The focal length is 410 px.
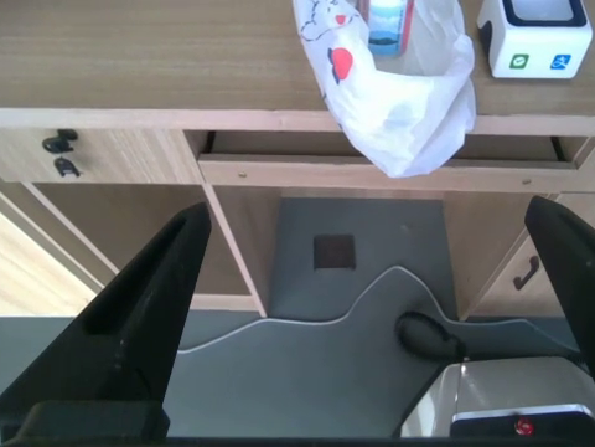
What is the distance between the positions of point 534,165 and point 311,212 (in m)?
0.749

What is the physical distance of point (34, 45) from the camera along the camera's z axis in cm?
53.6

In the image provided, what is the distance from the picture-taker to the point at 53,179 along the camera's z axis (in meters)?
0.592

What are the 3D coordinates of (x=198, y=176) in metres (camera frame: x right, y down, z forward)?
(-0.134, -0.063, 0.567)

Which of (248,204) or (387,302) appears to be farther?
(387,302)

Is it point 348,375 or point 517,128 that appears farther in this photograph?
point 348,375

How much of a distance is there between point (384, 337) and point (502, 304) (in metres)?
0.289

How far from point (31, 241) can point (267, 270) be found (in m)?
0.501

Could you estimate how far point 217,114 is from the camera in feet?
1.473

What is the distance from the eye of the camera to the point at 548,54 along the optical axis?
1.359ft

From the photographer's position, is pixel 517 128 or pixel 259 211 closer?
pixel 517 128

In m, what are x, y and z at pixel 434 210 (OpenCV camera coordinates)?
(0.402, -0.038, 1.169)

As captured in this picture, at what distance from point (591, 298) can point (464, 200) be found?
947 mm

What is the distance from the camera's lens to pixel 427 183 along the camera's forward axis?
533 millimetres

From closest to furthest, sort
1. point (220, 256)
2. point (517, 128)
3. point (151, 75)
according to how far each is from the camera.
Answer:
point (517, 128) < point (151, 75) < point (220, 256)

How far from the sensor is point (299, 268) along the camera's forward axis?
1.116 meters

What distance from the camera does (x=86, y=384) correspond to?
0.074 meters

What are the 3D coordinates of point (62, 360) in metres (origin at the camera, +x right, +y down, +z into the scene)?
(-0.044, 0.026, 0.079)

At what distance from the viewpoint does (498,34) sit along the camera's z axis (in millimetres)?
426

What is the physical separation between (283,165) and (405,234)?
0.694 metres

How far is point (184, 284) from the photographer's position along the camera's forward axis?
0.112 meters

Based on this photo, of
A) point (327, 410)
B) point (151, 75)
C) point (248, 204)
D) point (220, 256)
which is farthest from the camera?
point (220, 256)

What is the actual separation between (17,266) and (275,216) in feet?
1.924
